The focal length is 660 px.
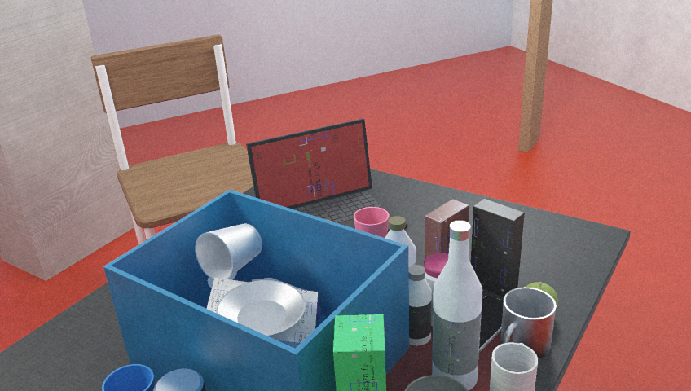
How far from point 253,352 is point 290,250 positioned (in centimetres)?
34.3

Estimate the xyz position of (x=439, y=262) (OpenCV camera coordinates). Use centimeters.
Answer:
(17.0, 12.2, 119.5)

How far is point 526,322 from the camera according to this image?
43.77 inches

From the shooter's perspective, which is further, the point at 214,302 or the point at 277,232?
the point at 277,232

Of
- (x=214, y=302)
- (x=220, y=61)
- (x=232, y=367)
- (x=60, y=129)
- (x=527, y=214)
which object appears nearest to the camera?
(x=232, y=367)

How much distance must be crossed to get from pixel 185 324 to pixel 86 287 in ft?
5.268

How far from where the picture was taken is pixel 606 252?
1.424 m

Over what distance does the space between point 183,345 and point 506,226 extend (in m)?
0.612

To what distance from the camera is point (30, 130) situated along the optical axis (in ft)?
7.516

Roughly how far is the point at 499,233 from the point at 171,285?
61.6cm

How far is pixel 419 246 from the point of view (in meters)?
1.481

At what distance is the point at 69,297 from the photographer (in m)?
2.388

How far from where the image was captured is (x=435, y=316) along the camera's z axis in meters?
1.045

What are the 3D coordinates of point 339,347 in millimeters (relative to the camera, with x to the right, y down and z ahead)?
(-8, 200, 872)

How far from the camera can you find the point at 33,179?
234.4cm

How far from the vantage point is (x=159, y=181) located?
2.146 meters

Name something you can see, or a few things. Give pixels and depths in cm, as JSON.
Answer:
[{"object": "bottle", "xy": [419, 306], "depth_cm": 115.3}, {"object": "mug", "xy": [514, 362], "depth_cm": 104.9}, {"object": "laptop", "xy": [317, 172], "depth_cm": 163.4}]

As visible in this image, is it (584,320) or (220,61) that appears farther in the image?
(220,61)
